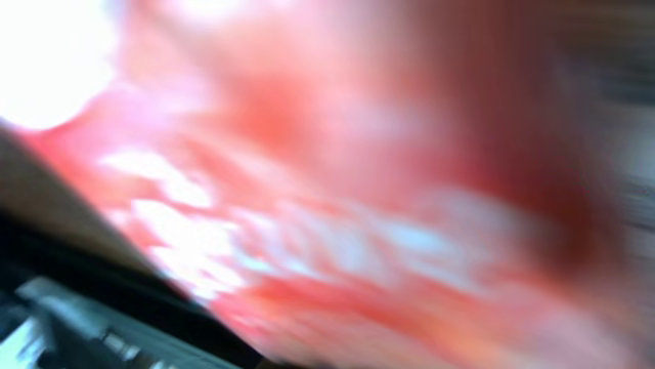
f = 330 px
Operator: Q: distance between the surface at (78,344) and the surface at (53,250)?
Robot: 1.9 inches
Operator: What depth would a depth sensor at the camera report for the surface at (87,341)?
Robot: 6.4 inches
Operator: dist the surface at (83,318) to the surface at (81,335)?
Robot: 0.5 inches
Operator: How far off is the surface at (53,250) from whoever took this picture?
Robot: 6.3 inches
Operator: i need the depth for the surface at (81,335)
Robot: 6.4 inches
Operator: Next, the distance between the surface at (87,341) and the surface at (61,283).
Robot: 1.3 inches
